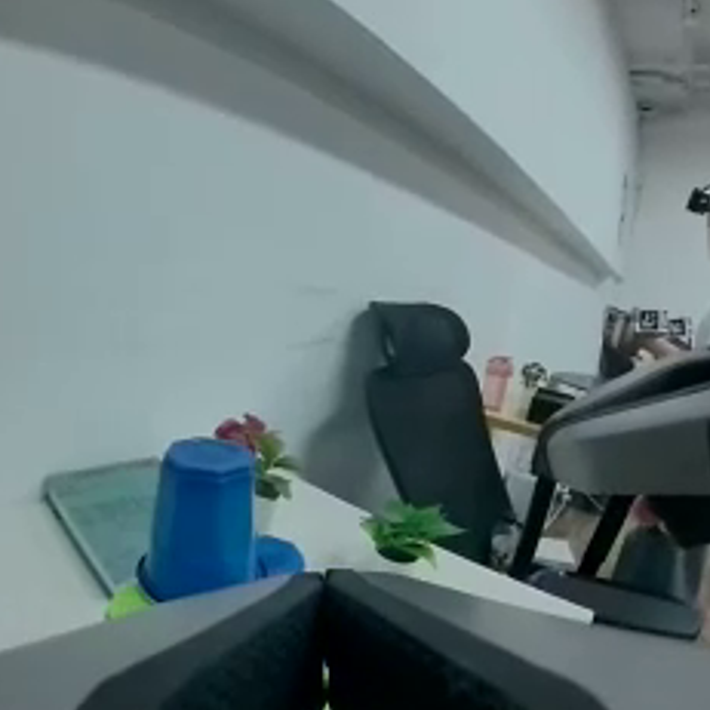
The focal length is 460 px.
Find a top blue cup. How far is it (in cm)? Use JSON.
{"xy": [201, 514], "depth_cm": 22.0}
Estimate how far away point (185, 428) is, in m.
0.722
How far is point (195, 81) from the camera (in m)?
0.606
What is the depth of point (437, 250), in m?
1.252
